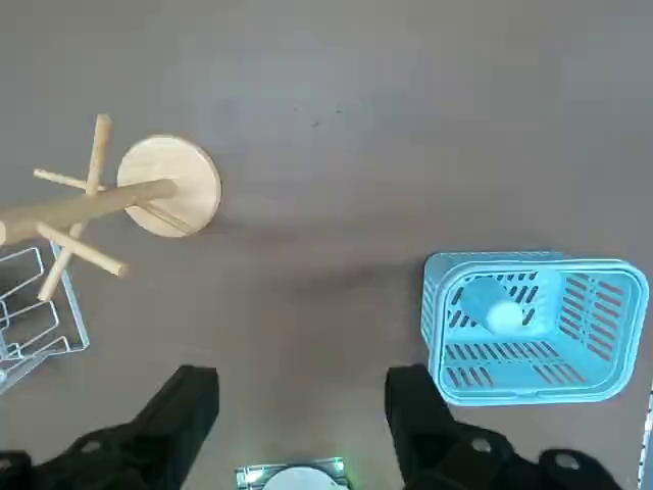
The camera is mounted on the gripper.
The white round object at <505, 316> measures 5.2 cm across.
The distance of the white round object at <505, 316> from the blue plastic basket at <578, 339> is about 14.9 cm.
